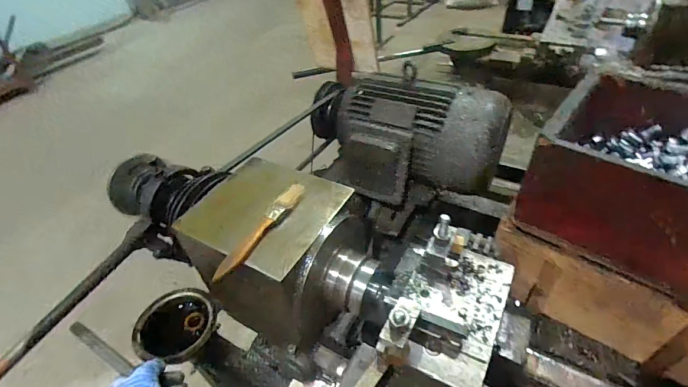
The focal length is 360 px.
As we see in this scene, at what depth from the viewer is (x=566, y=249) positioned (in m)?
0.510

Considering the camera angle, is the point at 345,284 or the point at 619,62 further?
the point at 619,62

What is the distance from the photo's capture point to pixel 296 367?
46.3cm

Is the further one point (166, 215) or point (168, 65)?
point (168, 65)

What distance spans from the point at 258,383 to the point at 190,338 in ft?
0.442

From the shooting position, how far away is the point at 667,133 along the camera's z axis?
53.4 centimetres

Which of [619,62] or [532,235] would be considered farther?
[619,62]

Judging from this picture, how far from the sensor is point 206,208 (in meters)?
0.443

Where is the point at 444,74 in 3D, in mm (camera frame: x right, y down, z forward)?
(360, -425, 1290)

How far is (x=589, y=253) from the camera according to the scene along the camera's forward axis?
1.615 ft

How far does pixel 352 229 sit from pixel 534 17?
2.548 meters

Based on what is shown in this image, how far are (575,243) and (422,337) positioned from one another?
0.266m

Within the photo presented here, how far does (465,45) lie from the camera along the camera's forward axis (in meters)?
1.161

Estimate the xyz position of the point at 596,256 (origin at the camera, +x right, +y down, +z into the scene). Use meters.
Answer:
(0.341, 0.085, 0.487)

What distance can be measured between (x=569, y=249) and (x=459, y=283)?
184 mm

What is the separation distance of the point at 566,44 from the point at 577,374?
0.861 metres

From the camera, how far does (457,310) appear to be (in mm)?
430

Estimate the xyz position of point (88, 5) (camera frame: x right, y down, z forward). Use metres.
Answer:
(-0.946, -0.695, 1.334)

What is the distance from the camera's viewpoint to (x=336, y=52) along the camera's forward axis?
0.927 meters

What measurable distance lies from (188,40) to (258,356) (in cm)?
155.6

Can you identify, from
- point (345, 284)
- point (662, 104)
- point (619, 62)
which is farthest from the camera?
point (619, 62)

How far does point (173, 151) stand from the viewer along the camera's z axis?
1711 mm

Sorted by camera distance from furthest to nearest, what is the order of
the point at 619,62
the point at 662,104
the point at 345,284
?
the point at 619,62 > the point at 662,104 > the point at 345,284
